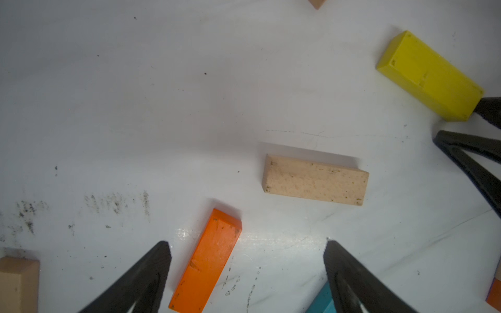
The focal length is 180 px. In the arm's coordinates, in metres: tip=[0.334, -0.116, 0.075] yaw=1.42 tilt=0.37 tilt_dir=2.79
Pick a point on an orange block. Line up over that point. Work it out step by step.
Orange block: at (223, 228)
Spot straight below the gripper: (242, 204)
Offset right in the image ~ -0.017 m
Offset up in the image ~ -0.014 m
Image right, in the arm's axes = (cos(yaw), sin(yaw)) = (cos(1.42), sin(1.42)) = (0.150, 0.989)
Image up, in the arm's axes = (-sin(yaw), cos(yaw)) = (-0.989, 0.150)
Move = offset right * image right + offset up * image up = -0.017 * (0.150, 0.989) + (-0.014) * (-0.989, 0.150) = (0.011, -0.019) m
Target = tip + move = (0.334, -0.116) + (0.011, -0.019) = (0.345, -0.135) m
Distance to move = sqrt(0.011**2 + (-0.019)**2) = 0.022 m
Lined up already (within 0.02 m)? 0.022 >= 0.02, so no
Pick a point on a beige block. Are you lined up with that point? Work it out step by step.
Beige block: at (294, 177)
Spot straight below the gripper: (242, 204)
Offset right in the image ~ 0.043 m
Offset up in the image ~ 0.026 m
Image right, in the arm's axes = (cos(yaw), sin(yaw)) = (cos(1.42), sin(1.42)) = (0.150, 0.989)
Image up, in the arm's axes = (-sin(yaw), cos(yaw)) = (-0.989, 0.150)
Move = offset right * image right + offset up * image up = 0.043 * (0.150, 0.989) + 0.026 * (-0.989, 0.150) = (-0.019, 0.046) m
Target = tip + move = (0.334, -0.116) + (-0.019, 0.046) = (0.315, -0.070) m
Distance to move = sqrt((-0.019)**2 + 0.046**2) = 0.050 m
Lined up (within 0.02 m)? 0.050 >= 0.02, so no
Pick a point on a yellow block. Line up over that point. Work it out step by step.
Yellow block: at (411, 64)
Spot straight below the gripper: (242, 204)
Offset right in the image ~ 0.133 m
Offset up in the image ~ 0.110 m
Image right, in the arm's axes = (cos(yaw), sin(yaw)) = (cos(1.42), sin(1.42)) = (0.150, 0.989)
Image up, in the arm's axes = (-sin(yaw), cos(yaw)) = (-0.989, 0.150)
Move = offset right * image right + offset up * image up = 0.133 * (0.150, 0.989) + 0.110 * (-0.989, 0.150) = (-0.089, 0.148) m
Target = tip + move = (0.334, -0.116) + (-0.089, 0.148) = (0.245, 0.032) m
Distance to move = sqrt((-0.089)**2 + 0.148**2) = 0.173 m
Lined up already (within 0.02 m)? 0.173 >= 0.02, so no
